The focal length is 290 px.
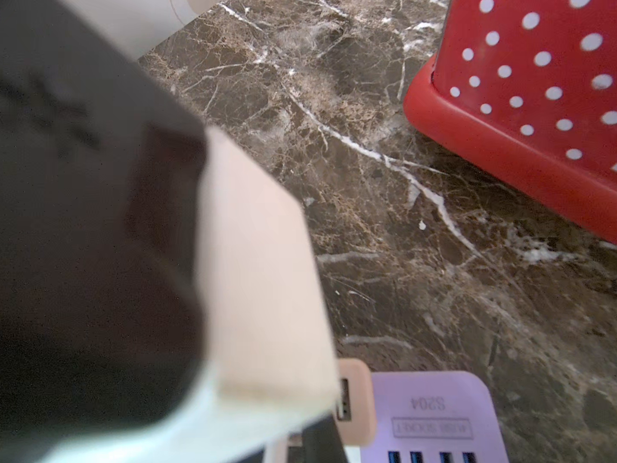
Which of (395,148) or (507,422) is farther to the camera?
(395,148)

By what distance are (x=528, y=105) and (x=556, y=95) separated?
12mm

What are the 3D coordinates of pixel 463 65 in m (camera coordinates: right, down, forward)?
(0.087, -0.087, 0.167)

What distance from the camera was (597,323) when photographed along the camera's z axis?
0.561 ft

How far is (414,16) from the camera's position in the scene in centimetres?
28.4

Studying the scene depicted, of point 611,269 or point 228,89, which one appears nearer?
point 611,269

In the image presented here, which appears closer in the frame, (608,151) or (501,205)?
(608,151)

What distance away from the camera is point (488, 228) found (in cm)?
19.9

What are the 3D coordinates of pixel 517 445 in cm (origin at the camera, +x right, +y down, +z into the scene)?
(10.6, 10.2, 15.7)

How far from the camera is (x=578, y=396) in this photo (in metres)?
0.16

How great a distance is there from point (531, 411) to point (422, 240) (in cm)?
10.0

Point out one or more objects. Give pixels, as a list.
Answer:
- blurred peach block (259,259)

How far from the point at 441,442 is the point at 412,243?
0.345ft

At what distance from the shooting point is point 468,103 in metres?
0.18

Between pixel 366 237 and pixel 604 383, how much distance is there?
5.52 inches

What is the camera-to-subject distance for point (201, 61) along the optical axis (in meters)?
0.32

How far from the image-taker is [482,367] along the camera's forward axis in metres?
0.17

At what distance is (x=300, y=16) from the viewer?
0.32 metres
